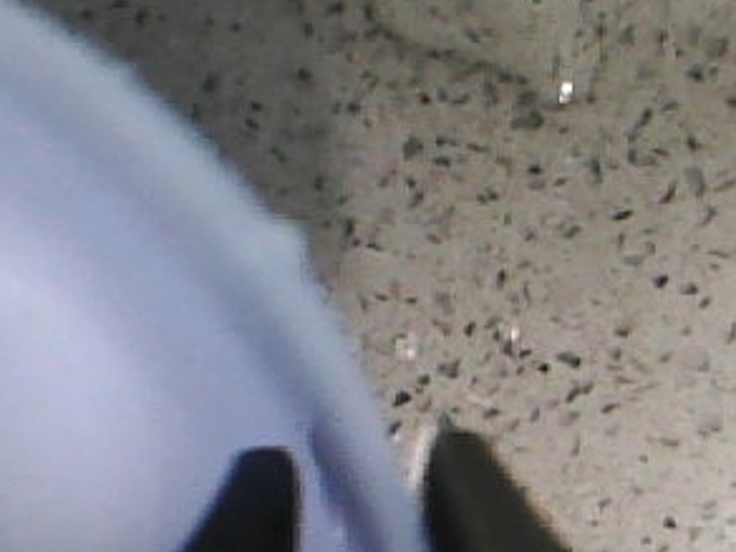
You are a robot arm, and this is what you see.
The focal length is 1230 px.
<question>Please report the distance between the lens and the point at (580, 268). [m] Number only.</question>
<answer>0.161</answer>
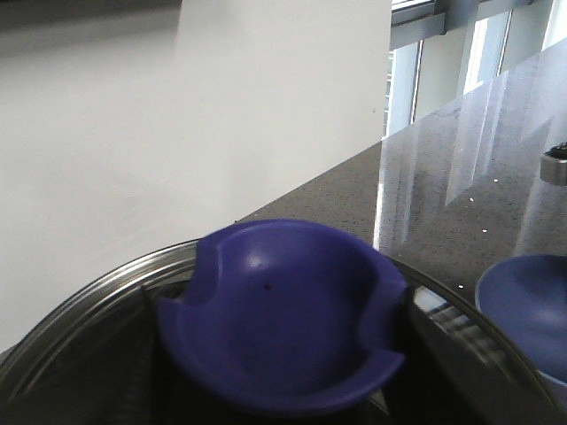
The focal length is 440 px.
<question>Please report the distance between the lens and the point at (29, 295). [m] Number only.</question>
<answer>0.412</answer>
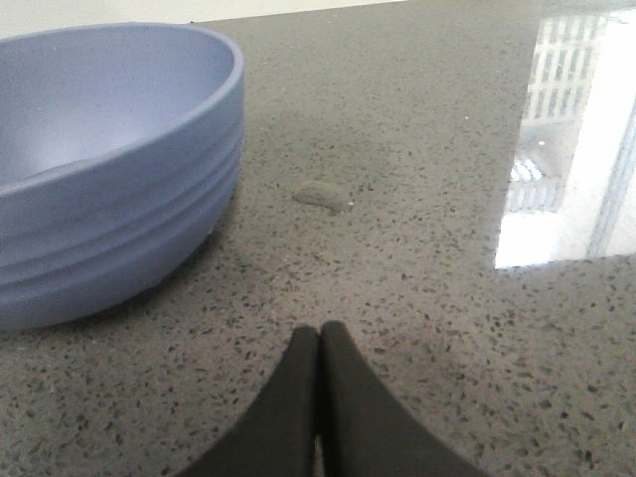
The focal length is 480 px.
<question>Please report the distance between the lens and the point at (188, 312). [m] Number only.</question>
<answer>0.175</answer>
